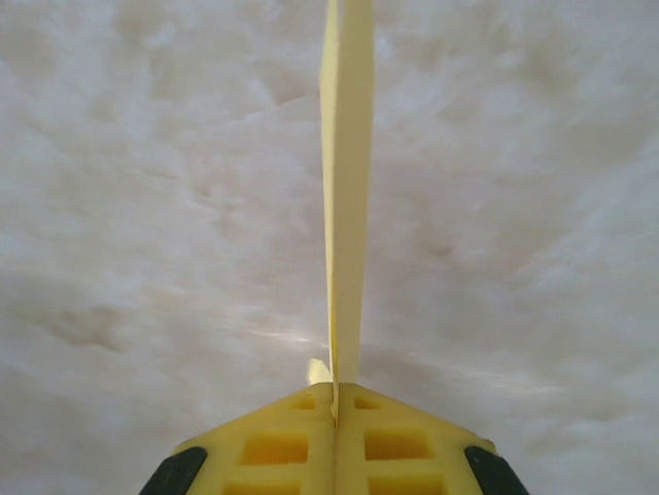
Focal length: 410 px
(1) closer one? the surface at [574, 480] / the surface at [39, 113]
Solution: The surface at [574, 480]
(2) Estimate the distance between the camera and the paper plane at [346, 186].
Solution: 9.8 inches
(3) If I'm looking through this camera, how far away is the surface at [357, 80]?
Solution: 10.2 inches
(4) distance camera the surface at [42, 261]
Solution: 10.4 inches
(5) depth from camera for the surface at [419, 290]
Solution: 9.1 inches
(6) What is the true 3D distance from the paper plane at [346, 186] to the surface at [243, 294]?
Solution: 3.6 inches
